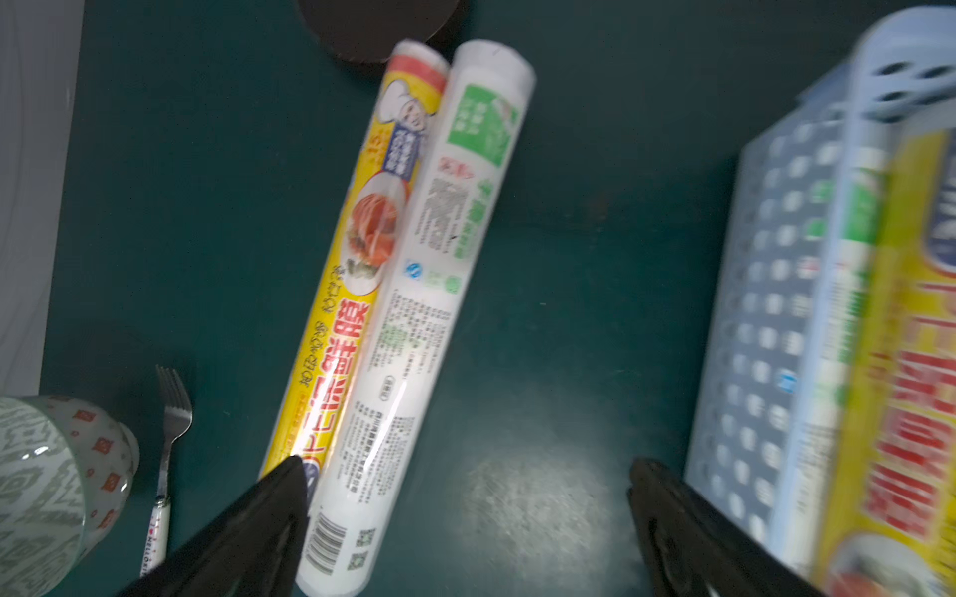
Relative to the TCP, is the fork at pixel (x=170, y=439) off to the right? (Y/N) N.
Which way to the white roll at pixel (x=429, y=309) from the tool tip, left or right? left
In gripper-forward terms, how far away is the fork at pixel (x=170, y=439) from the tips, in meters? 0.112
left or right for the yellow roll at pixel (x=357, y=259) left
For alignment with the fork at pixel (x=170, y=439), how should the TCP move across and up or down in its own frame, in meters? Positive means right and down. [-0.225, 0.116]
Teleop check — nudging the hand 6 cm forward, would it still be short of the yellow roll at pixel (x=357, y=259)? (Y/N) Y.
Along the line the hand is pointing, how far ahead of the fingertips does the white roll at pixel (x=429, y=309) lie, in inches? 3.6
